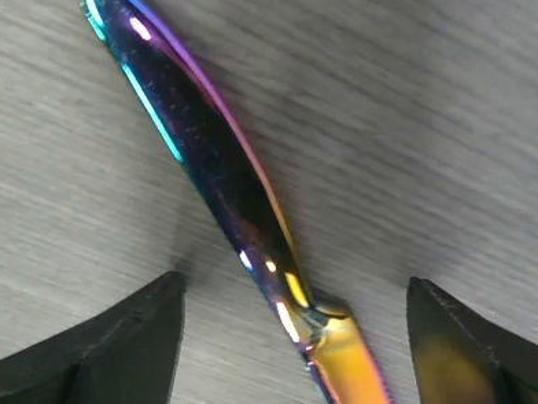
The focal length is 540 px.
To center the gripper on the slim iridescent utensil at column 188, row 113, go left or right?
Left
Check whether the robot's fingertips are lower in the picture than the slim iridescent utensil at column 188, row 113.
Yes
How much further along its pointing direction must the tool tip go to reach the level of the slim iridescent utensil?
About 14 millimeters
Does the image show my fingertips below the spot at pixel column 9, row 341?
No
